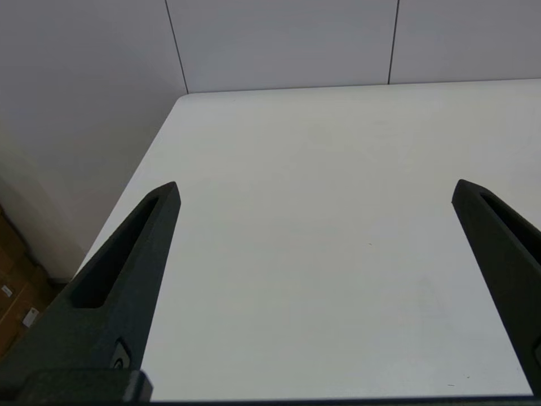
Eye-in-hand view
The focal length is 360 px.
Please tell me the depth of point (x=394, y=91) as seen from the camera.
Approximately 67.3 centimetres.

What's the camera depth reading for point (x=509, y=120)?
About 56.4 centimetres from the camera.

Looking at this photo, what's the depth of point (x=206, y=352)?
Depth: 31.1 centimetres.

